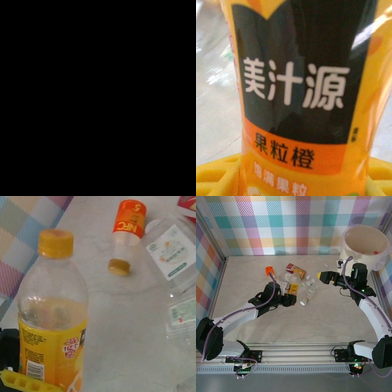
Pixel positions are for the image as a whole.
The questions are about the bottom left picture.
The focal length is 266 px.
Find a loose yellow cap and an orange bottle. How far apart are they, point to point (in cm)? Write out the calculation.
Loose yellow cap: pixel (119, 267), depth ≈ 47.9 cm
Orange bottle: pixel (128, 224), depth ≈ 49.6 cm
Difference across the image ≈ 8.1 cm
Depth difference = 49.6 − 47.9 = 1.7 cm
Total distance = √(difference across the image² + depth difference²) = √(8.1² + 1.7²) = 8.3 cm
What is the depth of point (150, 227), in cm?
47.4
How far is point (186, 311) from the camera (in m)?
0.322
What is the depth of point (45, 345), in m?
0.236
